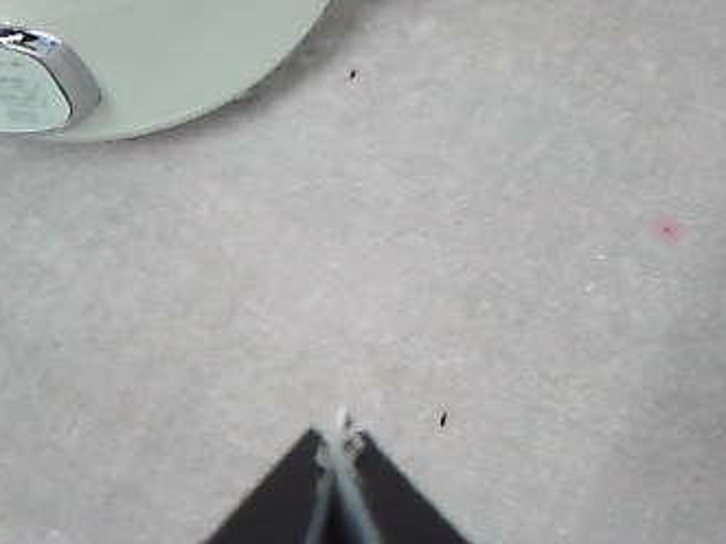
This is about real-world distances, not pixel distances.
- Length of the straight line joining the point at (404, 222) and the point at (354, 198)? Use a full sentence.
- The segment joining the point at (404, 222) and the point at (354, 198) has a length of 25 mm.
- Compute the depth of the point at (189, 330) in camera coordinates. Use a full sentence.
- In camera coordinates, the point at (189, 330) has a depth of 427 mm.
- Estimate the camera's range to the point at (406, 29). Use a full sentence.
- The point at (406, 29) lies at roughly 471 mm from the camera.
